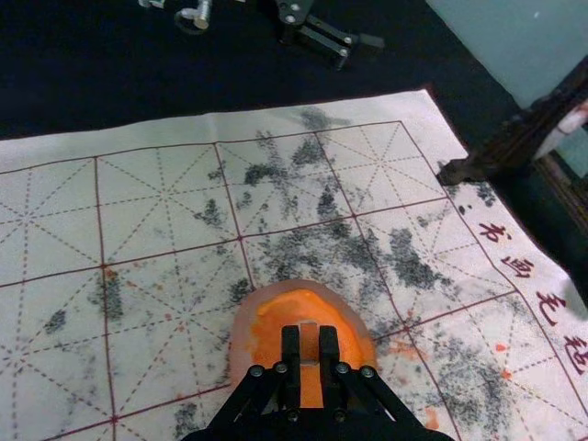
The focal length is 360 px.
**When you look at this photo, can you tell me which of the two, the small block near 309,344 or point 258,57, is positioned farther away from the camera that took it?**
Point 258,57.

**What depth does the camera see point 15,149 at? (Unit: cm)**
29.0 centimetres.

**I wonder if point 50,344 is further away from the camera than point 426,107. Answer yes or no.**
No.

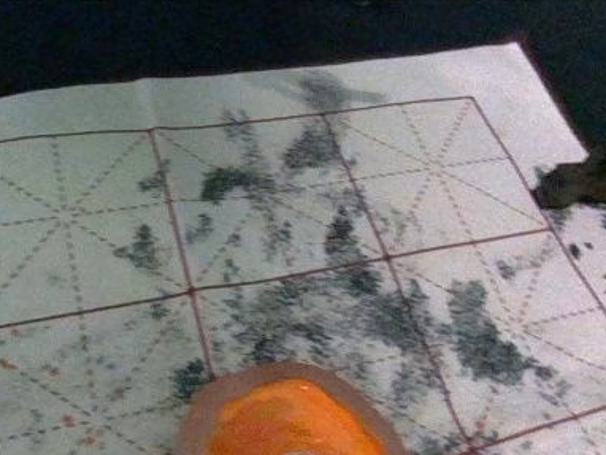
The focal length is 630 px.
**When you look at this photo, can you tell me which of the two, point 586,76 or point 189,316, is positioned farther away from the camera that took it?**
Point 586,76.

**What depth does the camera see point 421,129 at? (Unit: cm)**
36.7 centimetres.

**I wonder if point 75,325 is further away from the camera than point 97,37. Answer yes or no.**
No.

